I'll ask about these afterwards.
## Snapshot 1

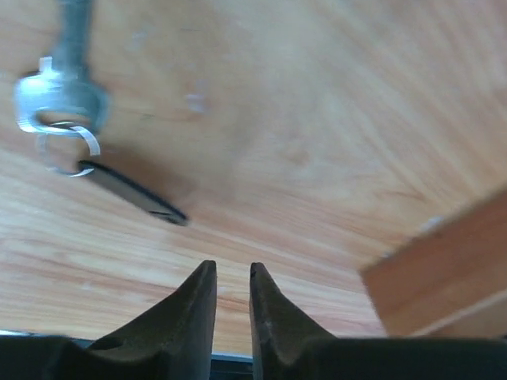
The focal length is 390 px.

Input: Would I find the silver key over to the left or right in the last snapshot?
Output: left
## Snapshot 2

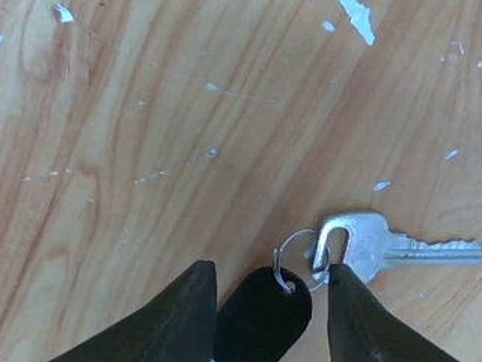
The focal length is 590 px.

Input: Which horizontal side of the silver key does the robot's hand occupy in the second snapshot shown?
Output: left
